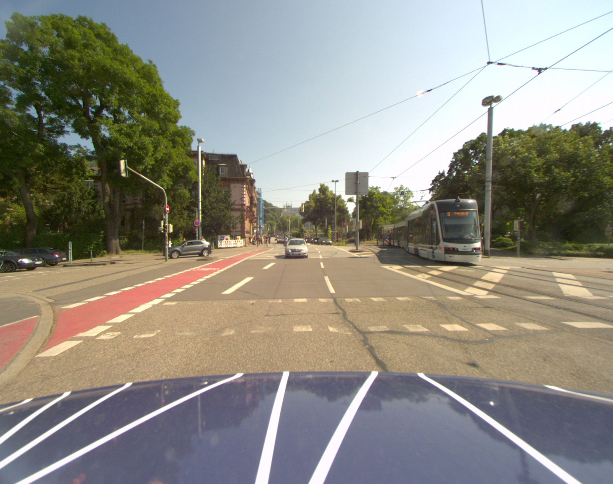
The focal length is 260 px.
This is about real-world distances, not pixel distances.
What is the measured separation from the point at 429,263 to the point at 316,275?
8.91 metres

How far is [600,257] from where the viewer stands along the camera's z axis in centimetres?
2876

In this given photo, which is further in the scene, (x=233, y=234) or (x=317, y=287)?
(x=233, y=234)

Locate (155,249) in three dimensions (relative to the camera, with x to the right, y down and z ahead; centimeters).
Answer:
(-1635, 76, 2692)

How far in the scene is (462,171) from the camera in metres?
47.1

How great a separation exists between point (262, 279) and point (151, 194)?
23.7 m

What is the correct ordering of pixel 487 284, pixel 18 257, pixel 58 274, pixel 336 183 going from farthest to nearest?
pixel 336 183 > pixel 18 257 > pixel 58 274 > pixel 487 284

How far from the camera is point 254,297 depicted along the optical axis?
728 centimetres

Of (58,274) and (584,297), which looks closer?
(584,297)

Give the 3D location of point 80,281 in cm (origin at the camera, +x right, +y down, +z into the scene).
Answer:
(-990, 171, 1069)

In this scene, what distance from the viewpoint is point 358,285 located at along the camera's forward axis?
941 centimetres

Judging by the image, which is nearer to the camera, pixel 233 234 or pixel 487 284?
pixel 487 284

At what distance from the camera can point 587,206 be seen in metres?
43.5

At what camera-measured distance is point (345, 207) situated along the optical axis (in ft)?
187

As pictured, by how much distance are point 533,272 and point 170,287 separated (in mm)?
15992

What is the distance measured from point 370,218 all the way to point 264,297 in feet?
206

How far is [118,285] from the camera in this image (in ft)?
31.4

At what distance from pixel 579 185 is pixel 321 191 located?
38.6 metres

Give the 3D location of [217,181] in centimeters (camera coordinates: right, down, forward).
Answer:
(-1108, -744, 3147)

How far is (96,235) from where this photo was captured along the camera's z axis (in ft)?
78.3

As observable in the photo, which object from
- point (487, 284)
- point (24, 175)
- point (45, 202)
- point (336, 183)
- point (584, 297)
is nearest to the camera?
point (584, 297)

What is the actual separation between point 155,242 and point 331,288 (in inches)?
1023

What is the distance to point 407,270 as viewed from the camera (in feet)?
45.2
